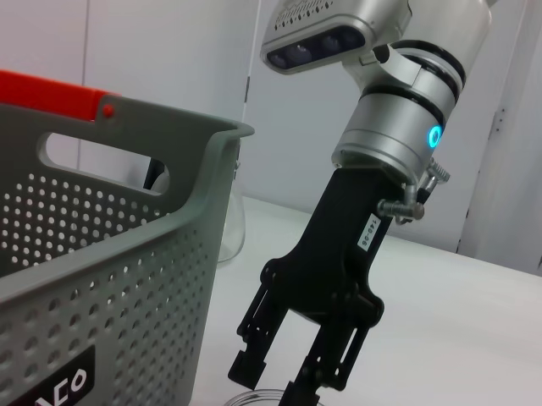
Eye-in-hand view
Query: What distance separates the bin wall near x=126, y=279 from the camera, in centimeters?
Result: Roughly 21.3 cm.
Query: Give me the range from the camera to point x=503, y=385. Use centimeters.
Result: 44.9 cm or so.
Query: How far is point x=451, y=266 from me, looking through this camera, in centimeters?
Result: Estimated at 74.2 cm.
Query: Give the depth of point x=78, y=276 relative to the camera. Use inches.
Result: Depth: 7.1 in.
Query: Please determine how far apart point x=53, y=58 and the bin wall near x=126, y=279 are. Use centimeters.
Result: I'd say 35.8 cm.
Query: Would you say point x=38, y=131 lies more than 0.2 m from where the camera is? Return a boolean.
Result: True
